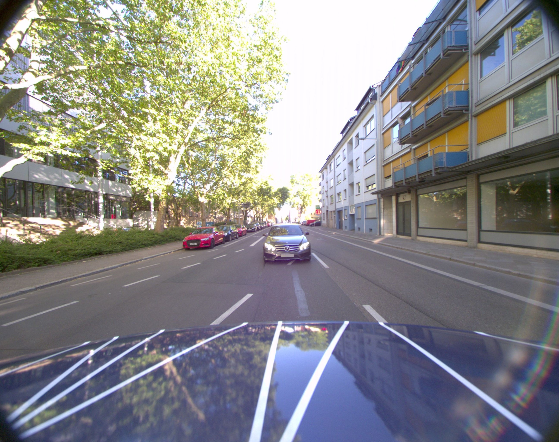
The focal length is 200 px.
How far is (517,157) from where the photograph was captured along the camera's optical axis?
260 inches

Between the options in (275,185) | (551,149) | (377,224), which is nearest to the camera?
(551,149)

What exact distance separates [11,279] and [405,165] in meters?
17.4

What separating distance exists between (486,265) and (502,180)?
152 inches

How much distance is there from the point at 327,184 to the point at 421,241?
94.7ft

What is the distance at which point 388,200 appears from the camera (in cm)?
1681

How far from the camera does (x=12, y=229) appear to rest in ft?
38.4

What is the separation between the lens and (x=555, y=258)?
6343mm

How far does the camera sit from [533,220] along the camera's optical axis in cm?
1267

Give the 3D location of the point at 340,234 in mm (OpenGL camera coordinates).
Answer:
(6876, -1286, -22566)

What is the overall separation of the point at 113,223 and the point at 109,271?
22.8 m

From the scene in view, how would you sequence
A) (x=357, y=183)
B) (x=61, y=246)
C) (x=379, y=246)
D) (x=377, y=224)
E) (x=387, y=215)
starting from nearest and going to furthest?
(x=61, y=246), (x=379, y=246), (x=387, y=215), (x=377, y=224), (x=357, y=183)

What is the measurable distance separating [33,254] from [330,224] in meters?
35.1

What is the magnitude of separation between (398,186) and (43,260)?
679 inches

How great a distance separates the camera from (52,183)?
1835cm

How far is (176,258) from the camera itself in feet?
33.5

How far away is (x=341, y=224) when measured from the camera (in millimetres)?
31008

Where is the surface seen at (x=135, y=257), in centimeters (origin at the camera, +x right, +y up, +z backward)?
(-761, -179, -1033)

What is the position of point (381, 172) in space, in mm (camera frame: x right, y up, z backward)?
(8774, 4382, -17091)

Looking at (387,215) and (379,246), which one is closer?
(379,246)

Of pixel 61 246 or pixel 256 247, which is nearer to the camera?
pixel 61 246

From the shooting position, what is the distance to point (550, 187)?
1227 cm

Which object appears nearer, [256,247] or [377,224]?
[256,247]
